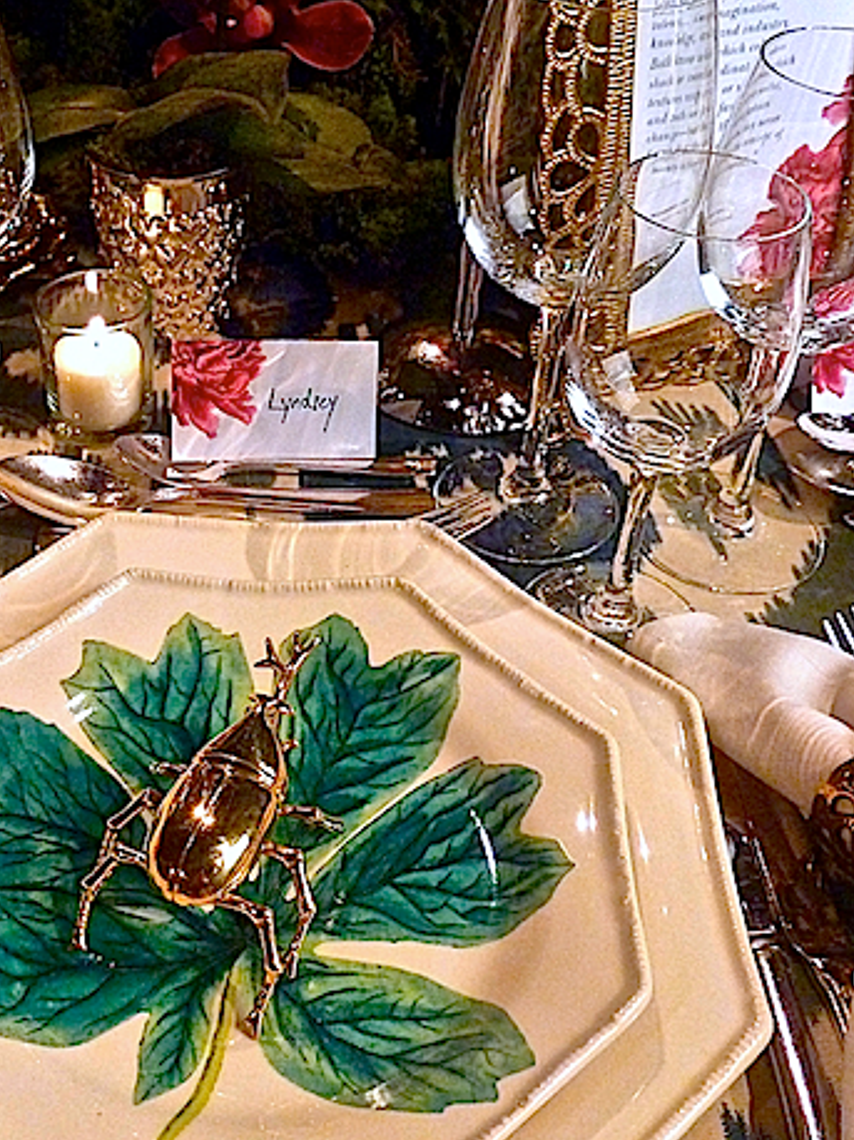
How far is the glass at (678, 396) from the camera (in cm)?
48.7
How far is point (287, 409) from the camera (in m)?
0.60
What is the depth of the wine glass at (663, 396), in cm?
48.7
